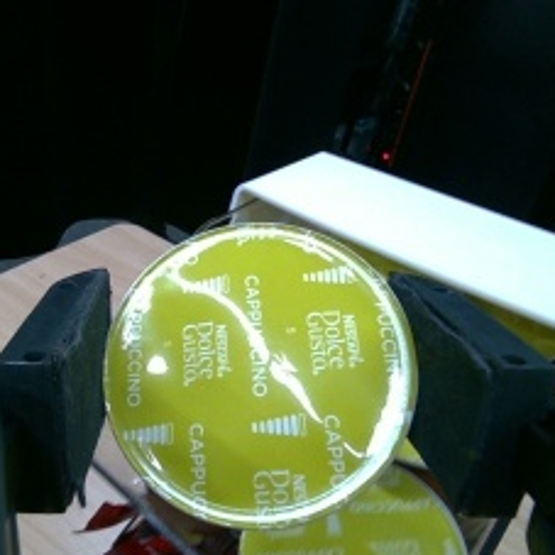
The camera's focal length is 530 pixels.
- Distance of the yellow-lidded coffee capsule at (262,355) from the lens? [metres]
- 0.08 metres
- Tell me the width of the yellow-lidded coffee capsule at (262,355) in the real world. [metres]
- 0.04 metres
